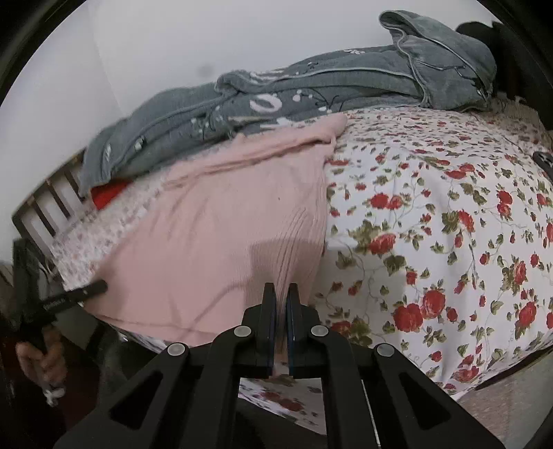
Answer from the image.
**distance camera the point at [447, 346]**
Around 9.5 cm.

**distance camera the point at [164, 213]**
Around 31.9 cm.

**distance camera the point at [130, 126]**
Around 63.8 cm.

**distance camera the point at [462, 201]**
Around 12.5 cm.

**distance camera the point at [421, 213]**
Around 14.6 cm.

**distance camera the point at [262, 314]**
Around 8.8 cm.

